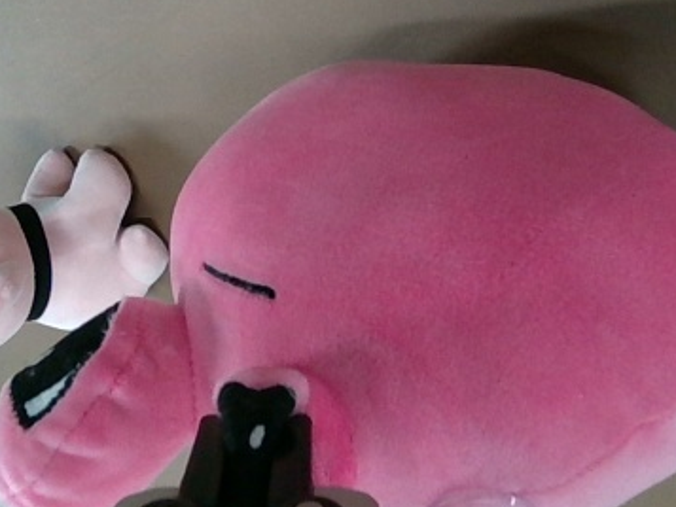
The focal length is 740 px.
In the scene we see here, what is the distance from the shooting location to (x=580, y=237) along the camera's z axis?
0.565 ft

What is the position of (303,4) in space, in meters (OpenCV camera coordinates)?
(-0.015, -0.112, 0.322)

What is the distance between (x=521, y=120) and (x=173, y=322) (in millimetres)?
108

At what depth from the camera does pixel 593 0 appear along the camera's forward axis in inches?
10.09

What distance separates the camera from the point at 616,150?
18.7 centimetres

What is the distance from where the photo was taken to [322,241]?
7.06 inches

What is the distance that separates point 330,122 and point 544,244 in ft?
0.233

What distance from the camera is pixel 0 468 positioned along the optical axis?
17.9 centimetres

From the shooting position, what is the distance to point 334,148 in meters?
0.199

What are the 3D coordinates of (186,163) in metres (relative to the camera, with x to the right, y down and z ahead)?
(-0.089, -0.053, 0.426)

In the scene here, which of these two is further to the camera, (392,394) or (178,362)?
(178,362)

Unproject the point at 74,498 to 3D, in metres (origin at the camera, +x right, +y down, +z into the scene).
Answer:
(-0.062, 0.058, 0.176)

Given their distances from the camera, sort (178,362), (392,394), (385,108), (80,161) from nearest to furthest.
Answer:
(392,394) → (178,362) → (385,108) → (80,161)

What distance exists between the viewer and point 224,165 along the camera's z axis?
0.669 feet

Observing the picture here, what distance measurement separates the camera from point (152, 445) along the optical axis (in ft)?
0.598

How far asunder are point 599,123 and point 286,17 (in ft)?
0.588

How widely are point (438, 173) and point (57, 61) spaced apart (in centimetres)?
34.2

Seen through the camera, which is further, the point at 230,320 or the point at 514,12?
the point at 514,12

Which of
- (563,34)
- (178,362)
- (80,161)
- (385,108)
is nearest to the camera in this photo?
(178,362)

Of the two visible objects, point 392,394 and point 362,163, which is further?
point 362,163

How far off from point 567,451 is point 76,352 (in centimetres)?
12.2

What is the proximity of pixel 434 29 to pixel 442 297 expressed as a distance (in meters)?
0.160

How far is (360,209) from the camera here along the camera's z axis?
0.597 ft
